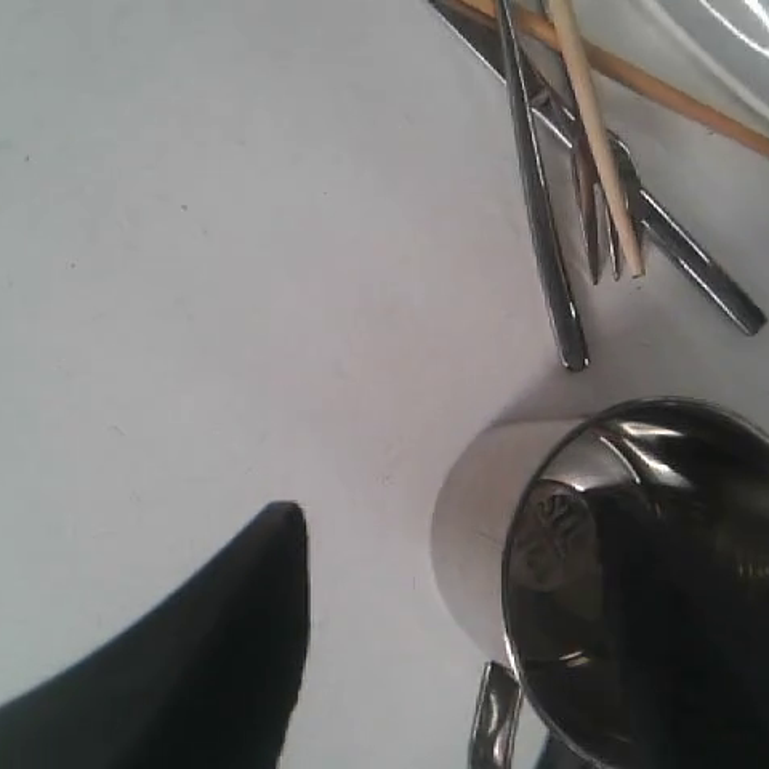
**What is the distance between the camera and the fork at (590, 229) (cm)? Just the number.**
26.3

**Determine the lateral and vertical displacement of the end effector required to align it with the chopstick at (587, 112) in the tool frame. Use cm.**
right 4.3, up 5.4

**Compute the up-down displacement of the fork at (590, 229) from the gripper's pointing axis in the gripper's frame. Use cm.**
up 1.7

